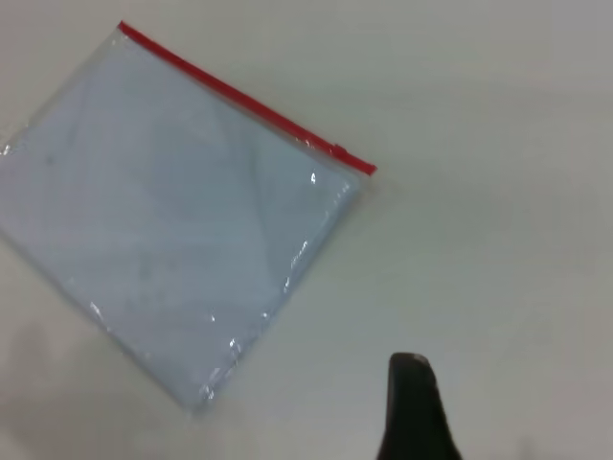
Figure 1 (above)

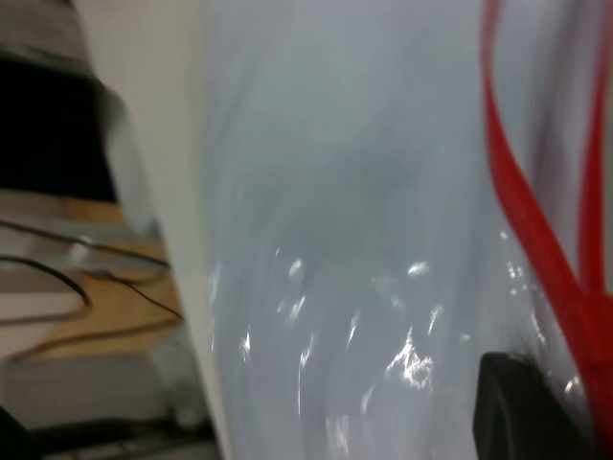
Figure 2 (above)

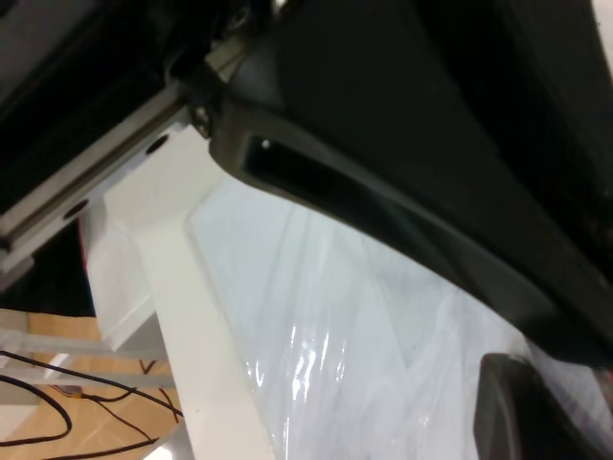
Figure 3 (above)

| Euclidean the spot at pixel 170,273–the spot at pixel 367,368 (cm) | 19.1 |
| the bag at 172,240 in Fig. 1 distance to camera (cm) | 49.5 |
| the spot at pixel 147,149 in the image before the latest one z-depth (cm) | 37.7 |
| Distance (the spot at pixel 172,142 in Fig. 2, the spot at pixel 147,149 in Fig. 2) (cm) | 3.0 |
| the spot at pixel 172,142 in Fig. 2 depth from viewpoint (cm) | 35.5 |
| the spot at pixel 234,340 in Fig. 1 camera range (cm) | 45.0 |
